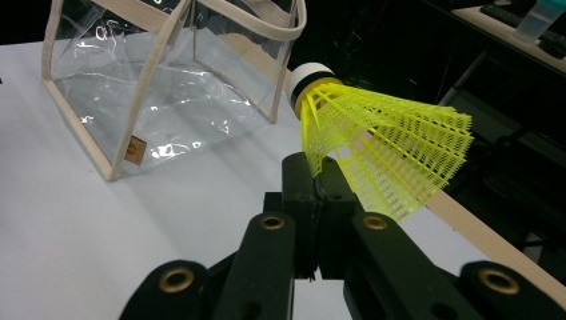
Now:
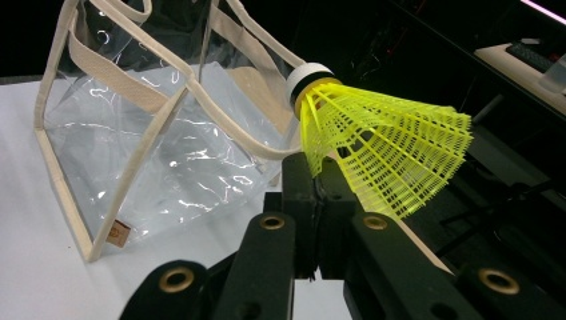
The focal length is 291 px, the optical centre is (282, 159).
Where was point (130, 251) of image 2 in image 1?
[146, 173]
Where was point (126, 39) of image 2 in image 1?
out of view
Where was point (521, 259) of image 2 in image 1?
[510, 202]
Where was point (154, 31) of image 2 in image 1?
out of view
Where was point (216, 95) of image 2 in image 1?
[210, 52]
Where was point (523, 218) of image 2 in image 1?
[510, 164]
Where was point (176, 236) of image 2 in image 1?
[187, 161]
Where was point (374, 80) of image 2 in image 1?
[358, 59]
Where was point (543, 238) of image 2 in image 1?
[529, 180]
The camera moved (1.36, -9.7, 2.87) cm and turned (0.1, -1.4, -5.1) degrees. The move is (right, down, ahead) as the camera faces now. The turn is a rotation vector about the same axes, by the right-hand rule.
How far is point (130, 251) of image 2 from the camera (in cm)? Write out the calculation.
In image 1: (146, 173)
Lens distortion: small
Corrected for the turn = (146, 173) rotated by (-0.1, 1.4, 5.1) degrees = (154, 162)
Parallax in y = 162 − 251 = -89 px
Pixels from centre = 162 − 159 = 3 px
Depth = (focal length × move down − pixels from centre × move ahead) ÷ parallax = (291 × (-9.7) − 3 × 2.87) ÷ (-89) = (-2822.7 − 8.61) ÷ (-89) = -2831.31 ÷ (-89) = 31.8 cm
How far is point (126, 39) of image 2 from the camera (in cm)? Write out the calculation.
In image 1: out of view, so can't triangulate
Depth ≈ 29.6 cm
